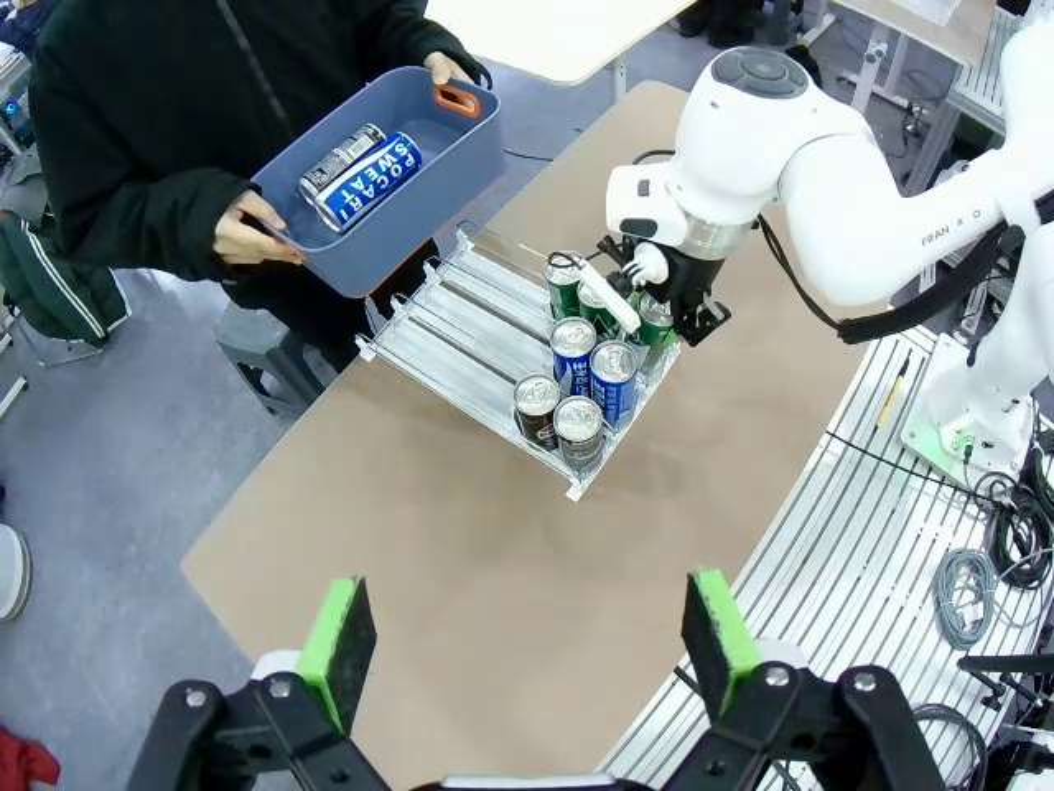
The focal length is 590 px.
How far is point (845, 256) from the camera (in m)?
0.376
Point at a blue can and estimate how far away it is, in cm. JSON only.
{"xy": [374, 177], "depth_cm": 62.8}
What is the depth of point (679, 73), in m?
2.365
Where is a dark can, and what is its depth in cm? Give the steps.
Pixel: (580, 421)
Endpoints: (557, 434), (601, 434)
Apparent size = 601 − 557 = 44 px
Actual size ≈ 4.7 cm
Depth = focal length × actual size ÷ apparent size = 590 × 4.7 ÷ 44 = 63.0 cm
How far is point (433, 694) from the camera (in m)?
0.632
